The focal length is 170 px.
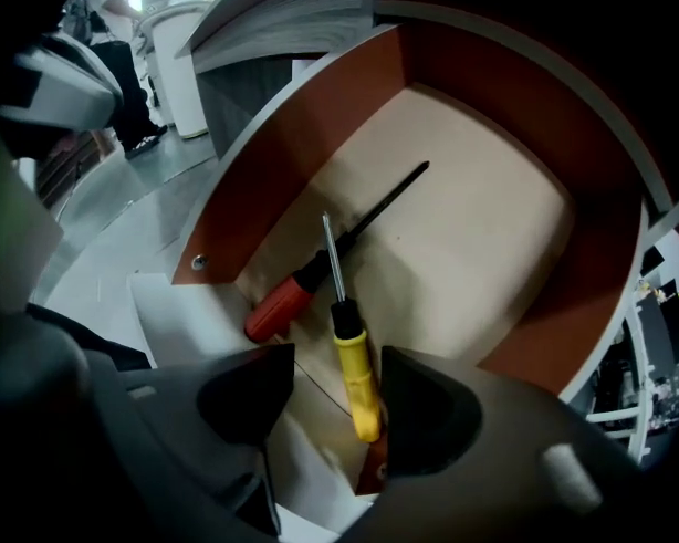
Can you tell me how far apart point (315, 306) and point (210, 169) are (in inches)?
32.49

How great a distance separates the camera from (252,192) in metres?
0.09

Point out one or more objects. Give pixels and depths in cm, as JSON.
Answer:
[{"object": "red-handled screwdriver", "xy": [281, 307], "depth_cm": 10.5}, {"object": "yellow-handled screwdriver", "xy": [352, 364], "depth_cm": 9.7}, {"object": "drawer", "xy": [487, 231], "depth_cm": 8.8}]

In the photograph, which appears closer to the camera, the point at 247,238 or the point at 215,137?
the point at 247,238

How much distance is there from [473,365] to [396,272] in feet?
0.28

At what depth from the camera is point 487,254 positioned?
0.289 feet

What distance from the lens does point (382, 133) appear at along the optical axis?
0.10 meters

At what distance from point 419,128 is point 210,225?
15.7cm

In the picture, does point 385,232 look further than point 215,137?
No

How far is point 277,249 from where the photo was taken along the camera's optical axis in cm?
12.4

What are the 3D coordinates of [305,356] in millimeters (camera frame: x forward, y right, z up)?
(118, -25, -64)

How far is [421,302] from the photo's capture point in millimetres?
101

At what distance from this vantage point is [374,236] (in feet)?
0.36

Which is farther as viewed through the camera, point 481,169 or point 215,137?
point 215,137

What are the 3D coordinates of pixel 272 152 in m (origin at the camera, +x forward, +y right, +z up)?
(0.078, -0.037, 0.066)

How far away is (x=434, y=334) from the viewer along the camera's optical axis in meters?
0.10

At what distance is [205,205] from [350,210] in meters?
0.09

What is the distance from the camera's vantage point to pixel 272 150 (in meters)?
0.08
